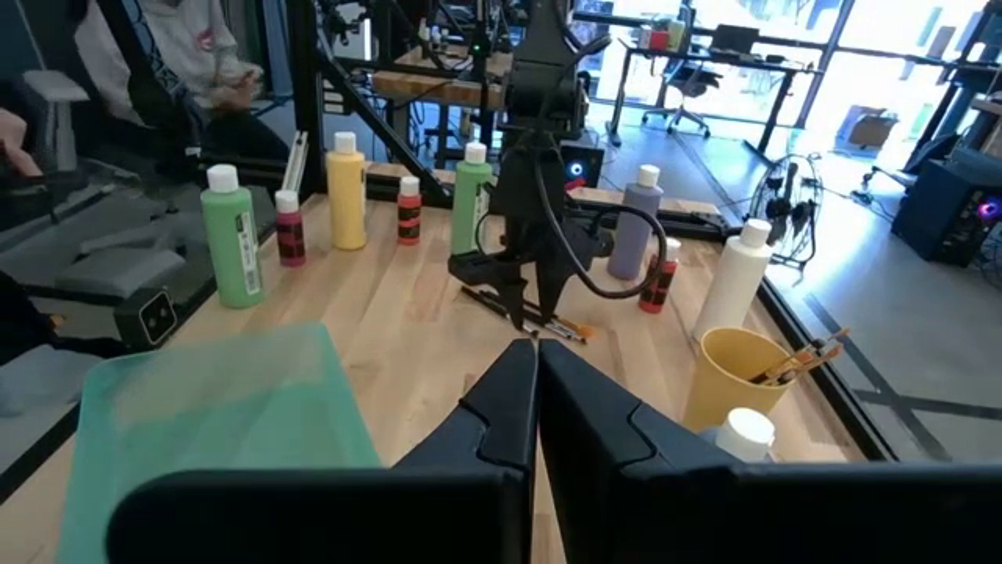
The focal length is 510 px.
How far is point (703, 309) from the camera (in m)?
0.622
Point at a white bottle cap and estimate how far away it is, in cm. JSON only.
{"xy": [746, 436], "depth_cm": 28.4}
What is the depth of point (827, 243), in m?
2.981
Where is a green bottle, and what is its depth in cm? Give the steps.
Position in the image: (227, 206)
Edge pixels: (220, 164), (244, 308)
Size in pixels = √((244 − 220)² + (308 − 164)²) = 146 px
Real size ≈ 16.5 cm
Distance from the camera = focal length × real size / size in pixels = 510 × 16.5 / 146 = 57.6 cm
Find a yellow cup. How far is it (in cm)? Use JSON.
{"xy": [739, 353], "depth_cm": 47.7}
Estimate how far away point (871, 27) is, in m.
3.793
